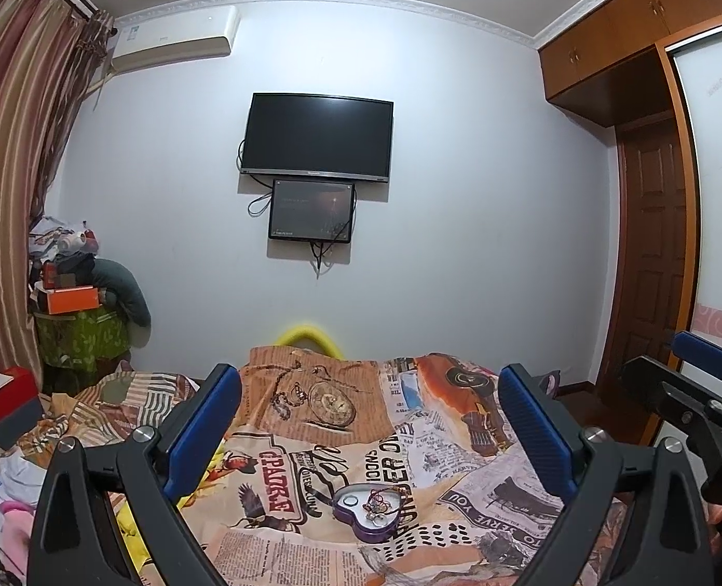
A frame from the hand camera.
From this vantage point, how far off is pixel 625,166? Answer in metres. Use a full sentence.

From where the picture was taken, pixel 625,166 is about 1.56 m away.

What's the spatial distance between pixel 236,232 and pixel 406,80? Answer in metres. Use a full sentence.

The segment joining pixel 236,232 and pixel 406,80 has a length of 1.25 m.

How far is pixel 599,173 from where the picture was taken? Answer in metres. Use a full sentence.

The distance between the camera and pixel 599,173 comes out to 1.73 m.

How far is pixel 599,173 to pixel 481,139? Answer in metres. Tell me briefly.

The distance of pixel 599,173 from pixel 481,139 is about 1.05 m.

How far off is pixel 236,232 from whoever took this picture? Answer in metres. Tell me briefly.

From the lens, pixel 236,232 is about 1.52 m away.

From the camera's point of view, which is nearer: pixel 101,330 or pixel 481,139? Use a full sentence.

Between pixel 101,330 and pixel 481,139, the lens is nearest to pixel 101,330.

